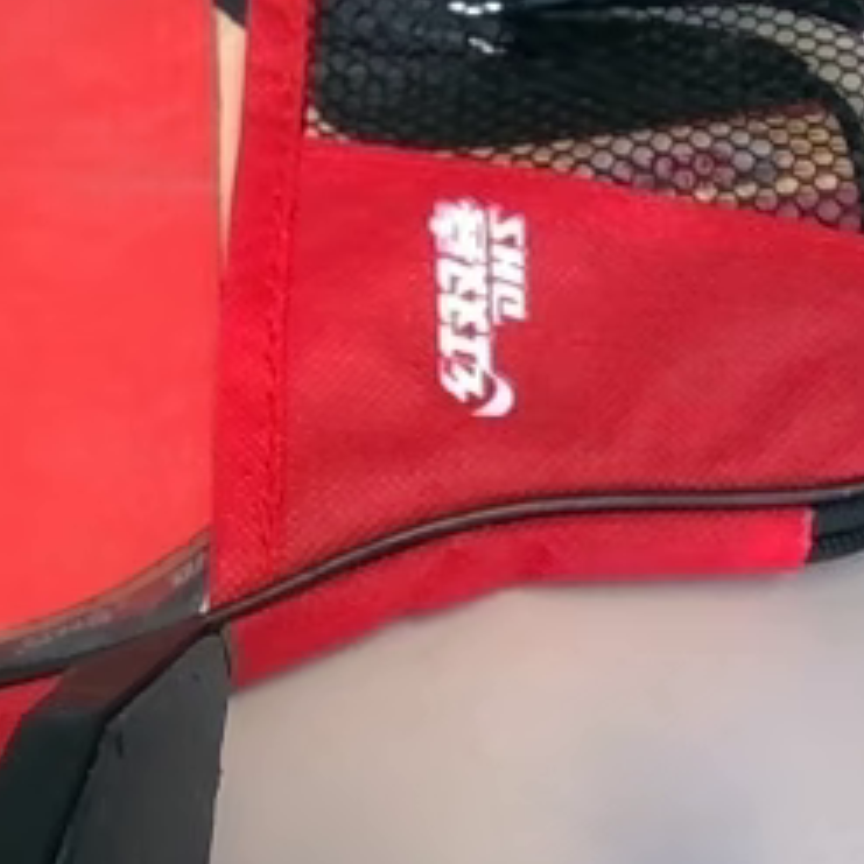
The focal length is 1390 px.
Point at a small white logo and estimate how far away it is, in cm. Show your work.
Pixel: (473, 236)
Opposite edges: (438, 307), (526, 307)
Apparent size = 526 − 438 = 88 px
Physical size ≈ 1.4 cm
Distance = focal length × physical size ÷ apparent size = 1390 × 1.4 ÷ 88 = 22.1 cm
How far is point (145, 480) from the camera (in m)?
0.208
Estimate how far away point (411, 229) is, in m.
0.230
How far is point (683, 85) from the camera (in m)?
0.250
